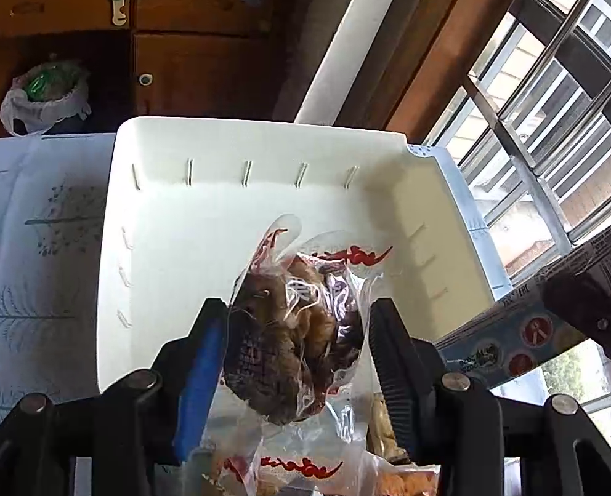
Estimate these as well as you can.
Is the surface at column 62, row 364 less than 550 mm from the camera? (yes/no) yes
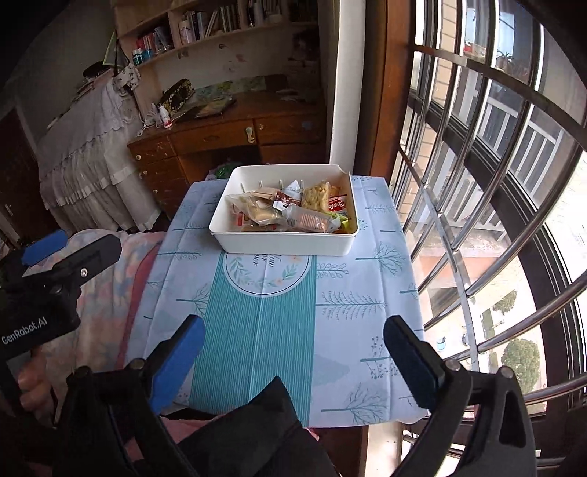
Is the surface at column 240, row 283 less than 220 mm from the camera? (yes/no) no
